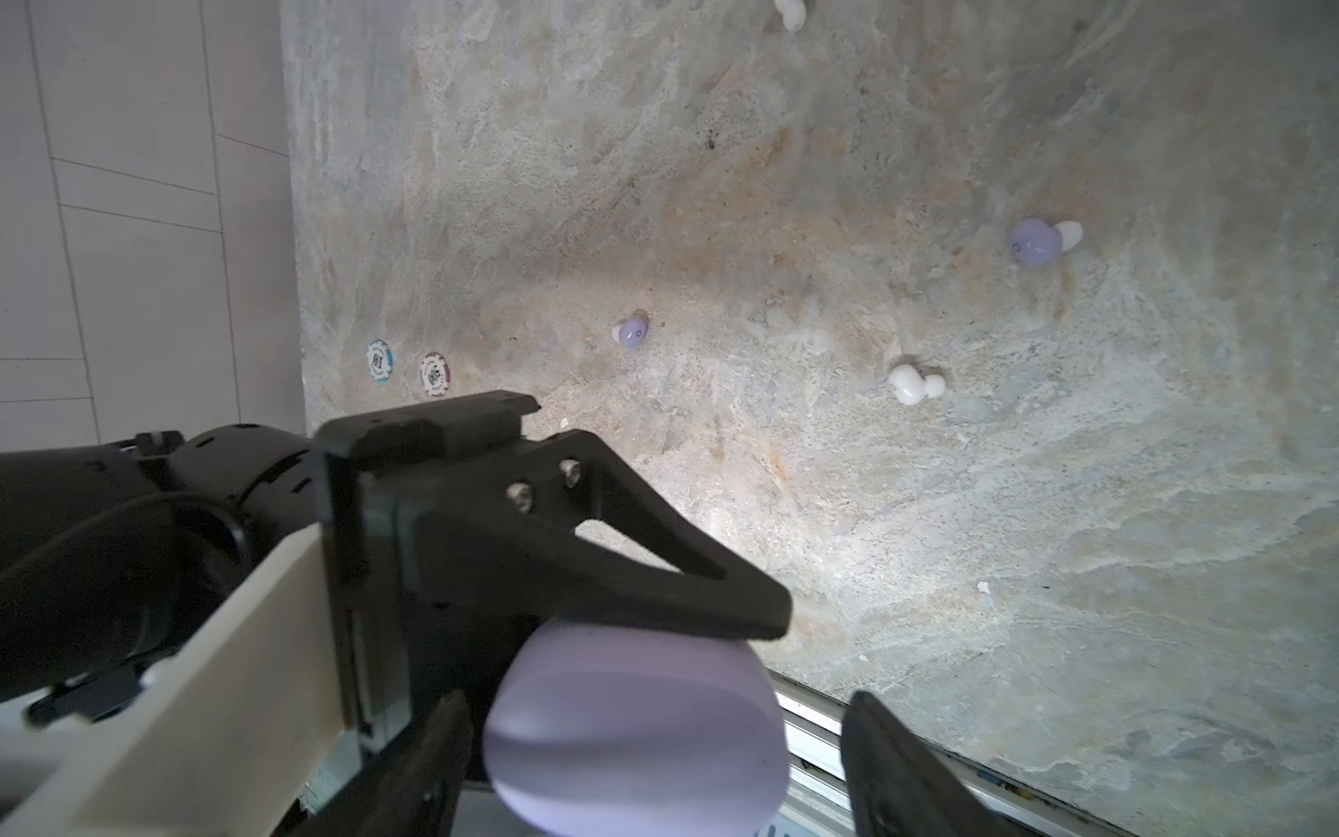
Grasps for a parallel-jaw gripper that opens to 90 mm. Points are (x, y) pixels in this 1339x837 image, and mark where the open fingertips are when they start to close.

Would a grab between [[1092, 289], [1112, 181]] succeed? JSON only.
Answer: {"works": false, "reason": "misses"}

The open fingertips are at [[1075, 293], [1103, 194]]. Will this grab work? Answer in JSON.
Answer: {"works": false, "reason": "slips"}

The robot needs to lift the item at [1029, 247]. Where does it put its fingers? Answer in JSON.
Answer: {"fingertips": [[1026, 290], [1052, 195]]}

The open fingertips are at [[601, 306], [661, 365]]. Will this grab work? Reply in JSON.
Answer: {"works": true}

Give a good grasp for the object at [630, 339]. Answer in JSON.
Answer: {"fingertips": [[621, 352], [648, 308]]}

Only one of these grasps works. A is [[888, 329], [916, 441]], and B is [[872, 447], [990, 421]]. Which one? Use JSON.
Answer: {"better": "A", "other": "misses"}

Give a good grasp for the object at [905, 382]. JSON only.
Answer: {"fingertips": [[870, 384], [965, 375]]}

